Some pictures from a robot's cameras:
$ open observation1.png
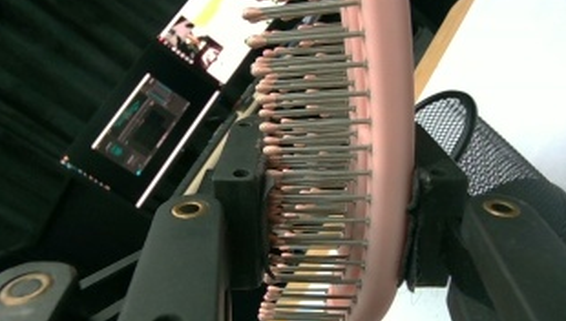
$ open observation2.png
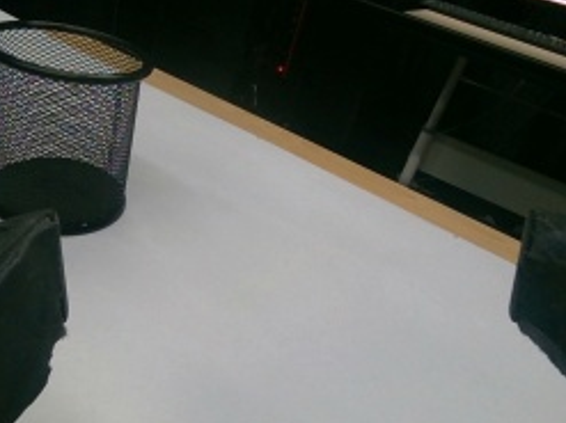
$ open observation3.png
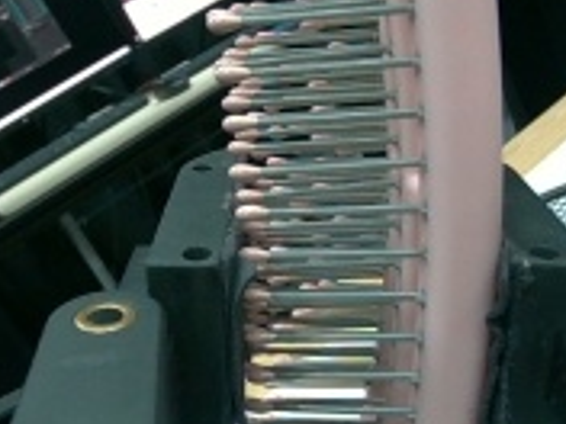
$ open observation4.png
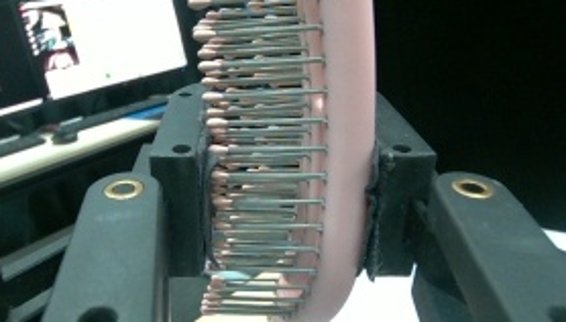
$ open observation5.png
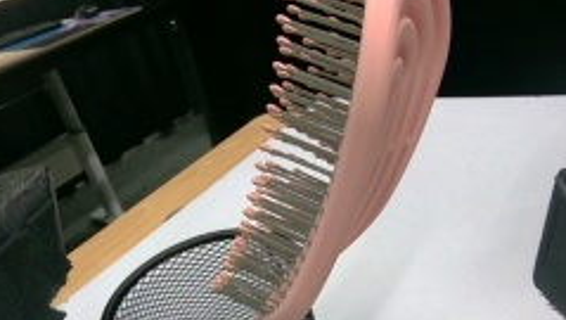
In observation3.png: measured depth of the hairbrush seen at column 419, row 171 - 9 cm.
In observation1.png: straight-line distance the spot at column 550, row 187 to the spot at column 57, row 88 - 205 cm.
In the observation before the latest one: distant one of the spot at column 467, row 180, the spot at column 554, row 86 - The spot at column 554, row 86.
